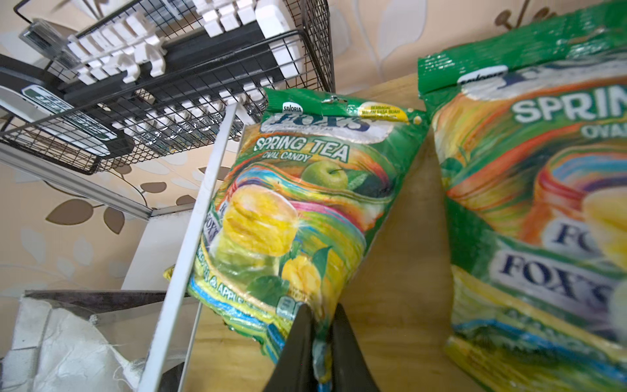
After flipping this image so left swaps with right, is the snack packet at pixel (523, 94) on the right or left?
[1] right
[2] left
2
Which of the green packet at pixel (305, 195) or the snack packet at pixel (523, 94) sits with a smaller gap to the image's lower border?
[1] the snack packet
[2] the green packet
2
When the wrist drifts right in the image from above the snack packet at pixel (523, 94), is it going toward or away from the green packet at pixel (305, 195)?
[1] away from
[2] toward
1
Ranking the objects by how close they appear to the image's bottom edge, closest first, does the green packet at pixel (305, 195) rank above the snack packet at pixel (523, 94)?
[1] yes
[2] no
1
